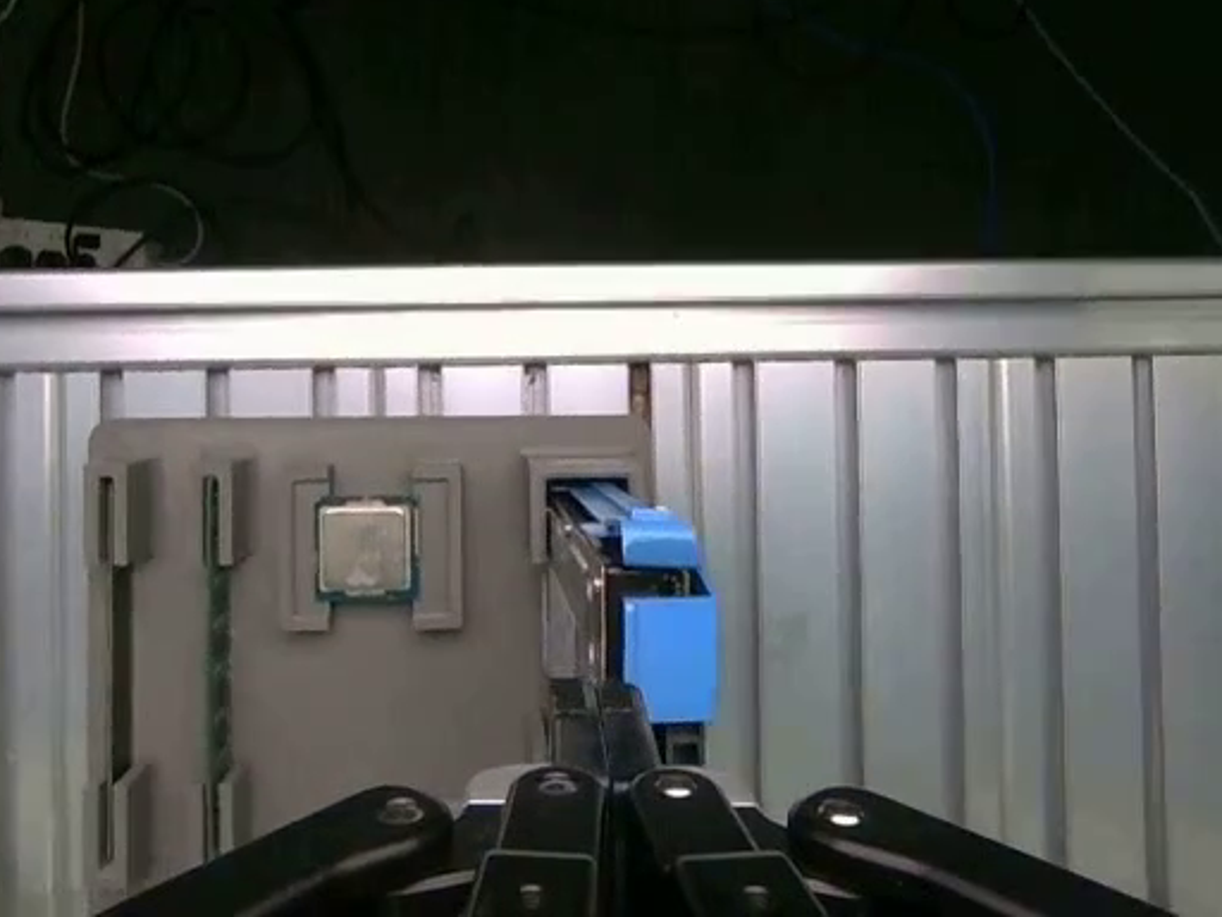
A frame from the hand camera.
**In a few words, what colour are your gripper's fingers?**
Black

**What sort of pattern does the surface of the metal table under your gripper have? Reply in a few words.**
Parallel straight grooves

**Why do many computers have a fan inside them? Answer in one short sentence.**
A fan moves air through the computer to keep its parts from overheating.

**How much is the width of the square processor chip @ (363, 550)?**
I'd estimate 1.4 inches.

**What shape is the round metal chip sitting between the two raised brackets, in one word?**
Square

